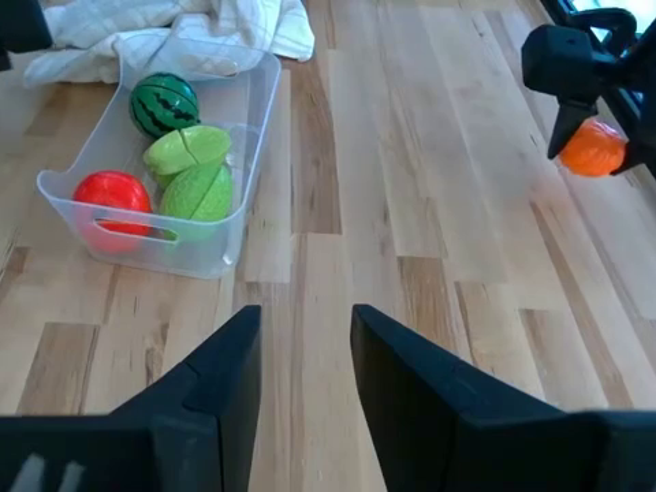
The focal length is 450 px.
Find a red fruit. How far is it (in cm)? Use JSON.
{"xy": [112, 189], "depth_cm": 30.7}
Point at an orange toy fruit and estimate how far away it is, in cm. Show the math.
Location: (592, 156)
Opposite edges: (573, 135), (616, 168)
Size in pixels = sqrt((616 - 573)^2 + (168 - 135)^2) = 54 px
Real size ≈ 4.4 cm
Depth = focal length * real size / size in pixels = 450 * 4.4 / 54 = 36.7 cm
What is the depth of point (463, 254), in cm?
37.0
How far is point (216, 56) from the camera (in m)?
0.45
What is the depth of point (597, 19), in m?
0.55
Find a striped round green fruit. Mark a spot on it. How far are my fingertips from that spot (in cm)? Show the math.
Where the fingertips would meet: at (313, 324), depth ≈ 10.9 cm
Striped round green fruit: at (163, 101), depth ≈ 37.9 cm
Ahead = object depth - fingertip depth = 37.9 - 10.9 = 27.0 cm
Right of the fingertips ≈ -10.2 cm
Down from the fingertips ≈ -14.5 cm
Distance = sqrt(ahead^2 + right^2 + down^2) = sqrt(27.0^2 + (-10.2)^2 + (-14.5)^2) = 32.3 cm
